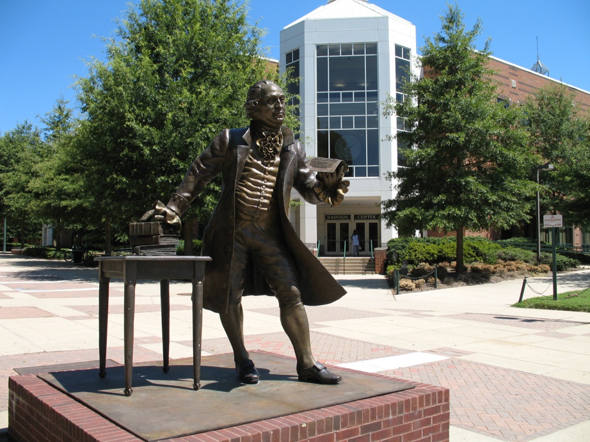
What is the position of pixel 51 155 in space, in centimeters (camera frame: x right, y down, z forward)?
(-1503, -403, 3469)

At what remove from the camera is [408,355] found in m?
7.56

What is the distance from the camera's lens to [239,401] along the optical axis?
3537mm

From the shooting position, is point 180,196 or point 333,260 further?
point 333,260

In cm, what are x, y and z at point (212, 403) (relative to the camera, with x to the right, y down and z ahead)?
(-51, 113, 347)

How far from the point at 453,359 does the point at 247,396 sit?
4468 millimetres

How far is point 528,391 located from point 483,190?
1377cm

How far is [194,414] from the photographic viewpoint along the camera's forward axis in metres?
3.21

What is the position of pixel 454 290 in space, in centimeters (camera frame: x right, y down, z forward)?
(527, 231, 1861)

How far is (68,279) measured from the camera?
21.5 meters

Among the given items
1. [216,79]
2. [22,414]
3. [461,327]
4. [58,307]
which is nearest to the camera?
[22,414]

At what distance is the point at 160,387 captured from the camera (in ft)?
12.7

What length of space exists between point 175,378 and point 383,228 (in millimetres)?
27799

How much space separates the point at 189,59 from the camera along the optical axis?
20.0 meters

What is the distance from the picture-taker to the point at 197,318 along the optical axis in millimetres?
3697

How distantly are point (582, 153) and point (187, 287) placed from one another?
62.6 feet

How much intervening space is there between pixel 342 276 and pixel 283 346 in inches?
739

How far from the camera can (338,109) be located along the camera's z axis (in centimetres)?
3167

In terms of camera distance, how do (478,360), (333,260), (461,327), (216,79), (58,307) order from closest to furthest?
1. (478,360)
2. (461,327)
3. (58,307)
4. (216,79)
5. (333,260)

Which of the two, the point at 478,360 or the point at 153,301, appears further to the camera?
the point at 153,301

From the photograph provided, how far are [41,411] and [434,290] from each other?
16.1 meters

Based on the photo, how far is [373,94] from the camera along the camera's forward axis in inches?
1246

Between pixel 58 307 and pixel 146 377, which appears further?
pixel 58 307
